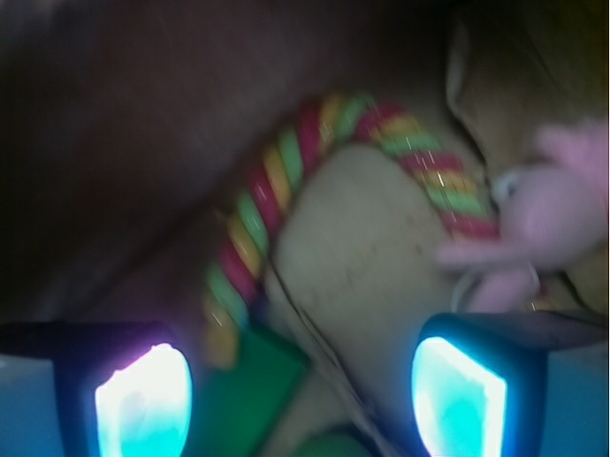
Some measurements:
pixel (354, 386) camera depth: 5 in
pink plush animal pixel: (543, 208)
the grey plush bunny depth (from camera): not in this picture
